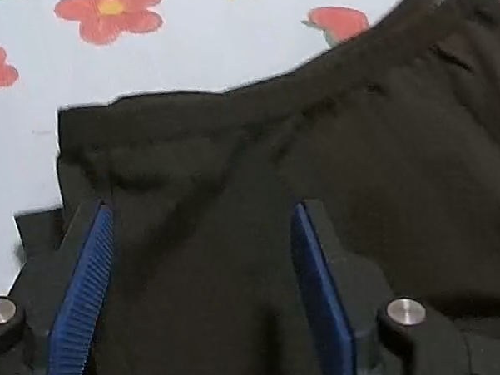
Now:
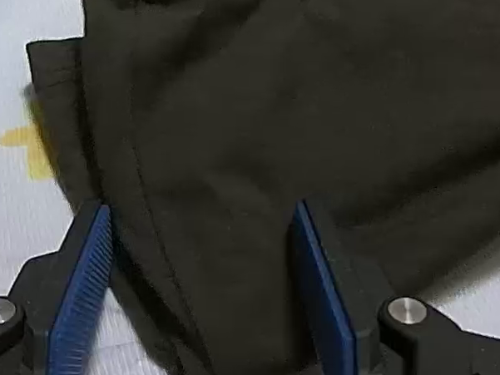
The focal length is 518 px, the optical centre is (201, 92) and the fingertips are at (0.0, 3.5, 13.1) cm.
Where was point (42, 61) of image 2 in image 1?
[30, 235]
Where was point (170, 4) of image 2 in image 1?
[145, 191]
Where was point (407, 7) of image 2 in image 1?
[386, 165]
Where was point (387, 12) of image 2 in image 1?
[366, 171]
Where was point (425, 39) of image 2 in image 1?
[401, 201]
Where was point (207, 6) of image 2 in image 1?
[181, 190]
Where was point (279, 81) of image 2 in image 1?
[259, 252]
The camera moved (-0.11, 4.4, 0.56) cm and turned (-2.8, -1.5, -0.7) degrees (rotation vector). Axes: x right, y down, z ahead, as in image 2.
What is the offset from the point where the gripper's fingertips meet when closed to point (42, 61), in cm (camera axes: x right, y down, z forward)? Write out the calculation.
Match in image 1: (30, 235)
Lens distortion: large, but it has little effect on this depth
Corrected for the turn = (30, 235) rotated by (2.8, 1.5, 0.7) degrees = (45, 205)
Shift in y = 205 - 61 = 144 px
Pixels from centre = 205 - 92 = 113 px
Depth = (focal length × move down - pixels from centre × move ahead) / shift = (518 × 4.4 - 113 × 0.56) / 144 = (2279.2 - 63.28) / 144 = 2215.92 / 144 = 15.4 cm
Right of the camera ≈ -4.9 cm
Down from the camera ≈ -0.9 cm
Offset = (right, down, depth) - fingertips = (-4.9, -0.9, 15.4) - (0.0, 3.5, 13.1) = (-4.9, -4.4, 2.3) cm
Between the fingers? no
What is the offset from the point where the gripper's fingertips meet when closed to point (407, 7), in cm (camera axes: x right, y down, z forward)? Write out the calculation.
Match in image 1: (386, 165)
Lens distortion: too large to triangulate
Estimated depth ≈ 15.4 cm
Right of the camera ≈ 6.6 cm
Down from the camera ≈ -2.7 cm
Offset = (right, down, depth) - fingertips = (6.6, -2.7, 15.4) - (0.0, 3.5, 13.1) = (6.6, -6.2, 2.3) cm
Between the fingers? no
